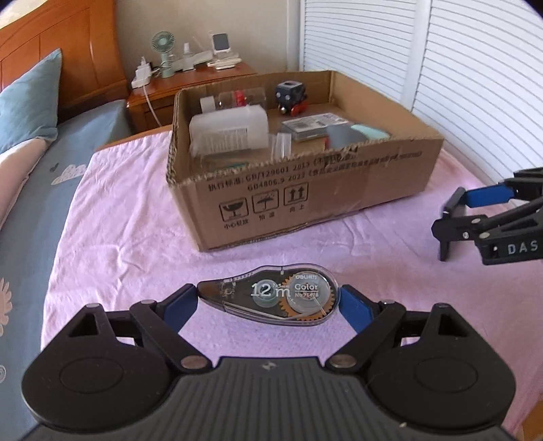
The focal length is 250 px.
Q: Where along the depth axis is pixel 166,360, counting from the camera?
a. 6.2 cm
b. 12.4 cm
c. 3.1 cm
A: a
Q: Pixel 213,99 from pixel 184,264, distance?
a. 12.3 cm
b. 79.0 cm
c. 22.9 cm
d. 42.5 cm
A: c
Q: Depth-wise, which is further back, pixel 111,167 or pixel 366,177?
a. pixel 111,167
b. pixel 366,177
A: a
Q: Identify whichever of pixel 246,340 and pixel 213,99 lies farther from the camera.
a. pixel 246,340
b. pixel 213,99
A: b
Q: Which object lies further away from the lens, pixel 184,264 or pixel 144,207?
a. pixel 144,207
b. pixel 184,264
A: a
